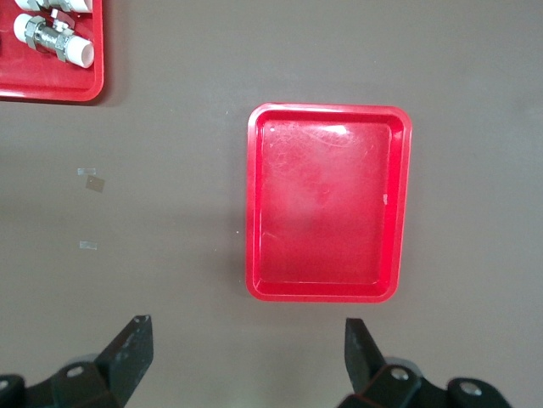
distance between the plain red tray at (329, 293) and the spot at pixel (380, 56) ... 407 mm
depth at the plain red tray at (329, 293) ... 575 mm
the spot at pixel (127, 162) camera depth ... 559 mm
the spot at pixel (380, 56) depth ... 534 mm
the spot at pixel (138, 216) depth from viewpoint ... 574 mm
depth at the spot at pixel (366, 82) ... 540 mm
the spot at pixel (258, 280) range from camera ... 581 mm
